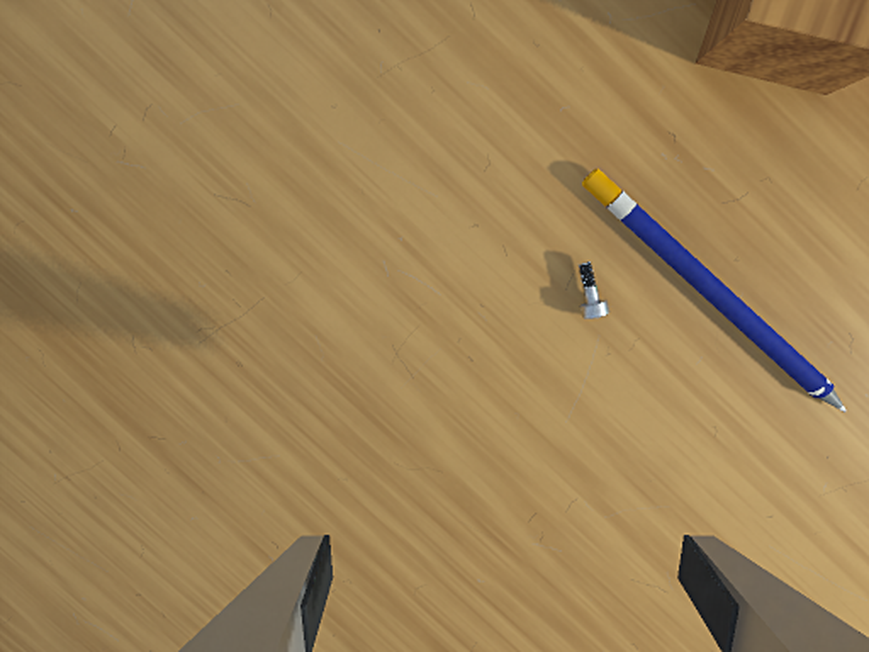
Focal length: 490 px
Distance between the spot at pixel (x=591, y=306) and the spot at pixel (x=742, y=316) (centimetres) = 6.0
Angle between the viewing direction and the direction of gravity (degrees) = 12
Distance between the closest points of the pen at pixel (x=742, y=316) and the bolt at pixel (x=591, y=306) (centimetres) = 2.0
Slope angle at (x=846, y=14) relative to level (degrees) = 0
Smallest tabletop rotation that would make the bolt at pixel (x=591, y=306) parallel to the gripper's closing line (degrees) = 75
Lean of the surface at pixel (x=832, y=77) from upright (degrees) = 0
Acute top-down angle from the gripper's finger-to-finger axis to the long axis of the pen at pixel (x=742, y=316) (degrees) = 42
